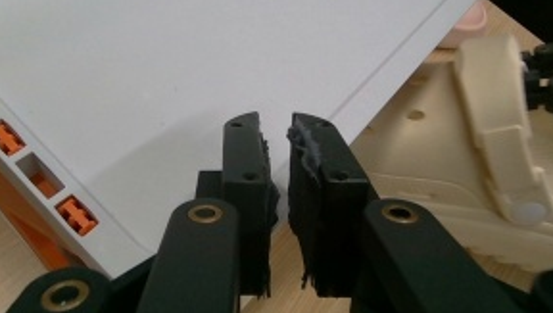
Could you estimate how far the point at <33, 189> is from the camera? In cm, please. around 9cm
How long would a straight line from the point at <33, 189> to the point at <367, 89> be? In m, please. around 0.10m
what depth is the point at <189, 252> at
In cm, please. around 6cm
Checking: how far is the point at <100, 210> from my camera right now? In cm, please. around 9cm
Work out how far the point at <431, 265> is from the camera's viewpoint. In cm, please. around 6cm
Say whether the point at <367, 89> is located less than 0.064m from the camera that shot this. no
